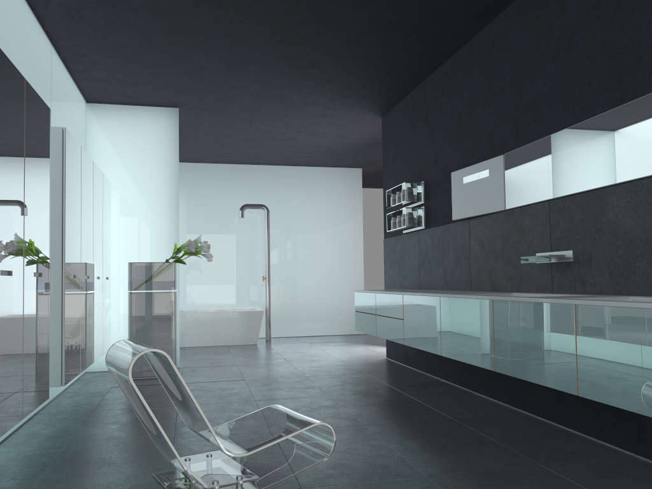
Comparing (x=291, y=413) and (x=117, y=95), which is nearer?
(x=291, y=413)

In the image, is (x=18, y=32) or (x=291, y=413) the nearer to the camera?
(x=291, y=413)

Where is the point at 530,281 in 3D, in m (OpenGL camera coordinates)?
(1.80, -0.21, -4.99)

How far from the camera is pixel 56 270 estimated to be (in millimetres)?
4794

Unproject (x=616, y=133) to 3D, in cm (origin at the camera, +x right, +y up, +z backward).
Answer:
(203, 86, -394)

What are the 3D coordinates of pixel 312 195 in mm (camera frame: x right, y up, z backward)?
(-305, 1360, -12579)

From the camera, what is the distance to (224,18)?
551 cm

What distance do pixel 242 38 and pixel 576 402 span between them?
4.72 meters

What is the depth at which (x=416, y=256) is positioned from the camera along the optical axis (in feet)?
24.8

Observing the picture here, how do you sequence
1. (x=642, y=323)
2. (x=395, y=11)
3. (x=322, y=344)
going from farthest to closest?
(x=322, y=344) > (x=395, y=11) > (x=642, y=323)

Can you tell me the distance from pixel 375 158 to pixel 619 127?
8.20m

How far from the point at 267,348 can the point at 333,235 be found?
11.2 feet

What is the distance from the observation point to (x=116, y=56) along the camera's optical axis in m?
6.39

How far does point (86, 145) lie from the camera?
7932 millimetres

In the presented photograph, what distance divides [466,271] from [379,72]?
2.72 meters

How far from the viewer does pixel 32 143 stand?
3860 millimetres

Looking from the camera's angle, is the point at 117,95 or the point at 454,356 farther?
the point at 117,95

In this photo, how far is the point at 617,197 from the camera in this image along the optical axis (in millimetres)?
3961

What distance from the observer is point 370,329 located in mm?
7114

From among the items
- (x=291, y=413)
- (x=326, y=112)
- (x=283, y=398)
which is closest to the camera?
(x=291, y=413)

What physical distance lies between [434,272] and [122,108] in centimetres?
496

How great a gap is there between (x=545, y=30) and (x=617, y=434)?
3285mm

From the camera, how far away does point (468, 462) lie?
3.74m
